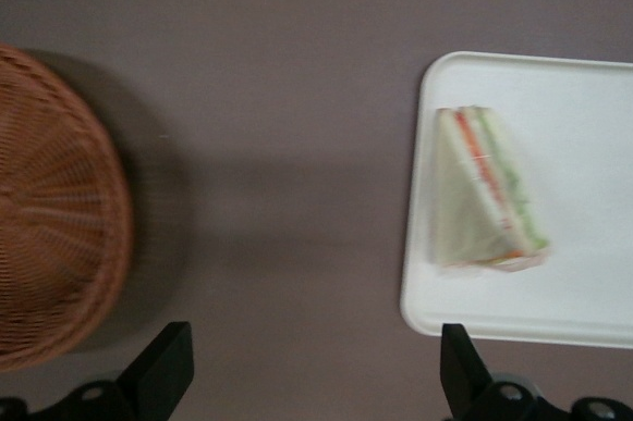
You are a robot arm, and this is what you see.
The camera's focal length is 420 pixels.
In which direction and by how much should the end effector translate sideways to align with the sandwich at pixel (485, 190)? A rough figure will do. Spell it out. twelve centimetres right
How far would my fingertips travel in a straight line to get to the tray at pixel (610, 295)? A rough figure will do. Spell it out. thirty-seven centimetres
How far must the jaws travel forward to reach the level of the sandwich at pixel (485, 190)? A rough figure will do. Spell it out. seventeen centimetres
